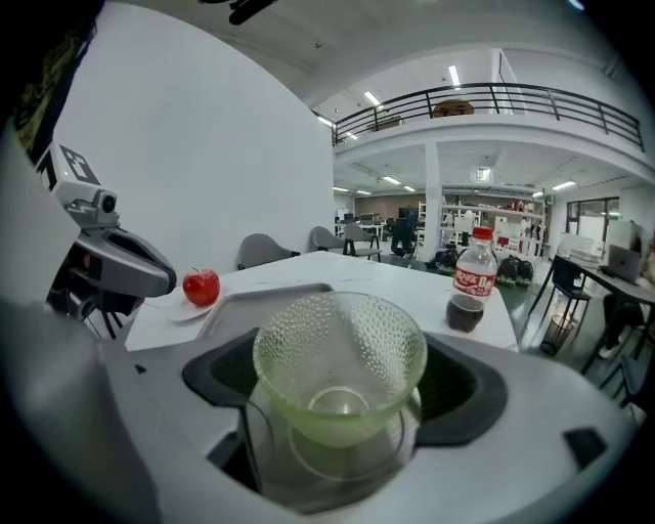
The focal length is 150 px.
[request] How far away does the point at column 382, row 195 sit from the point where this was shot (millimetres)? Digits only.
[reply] 5874
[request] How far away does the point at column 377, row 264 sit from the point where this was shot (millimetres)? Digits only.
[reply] 521
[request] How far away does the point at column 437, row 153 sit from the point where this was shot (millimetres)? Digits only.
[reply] 2129
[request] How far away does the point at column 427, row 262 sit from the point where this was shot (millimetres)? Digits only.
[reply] 2571
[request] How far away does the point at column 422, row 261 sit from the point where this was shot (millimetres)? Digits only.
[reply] 2754
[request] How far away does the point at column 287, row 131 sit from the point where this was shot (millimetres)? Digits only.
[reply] 1246
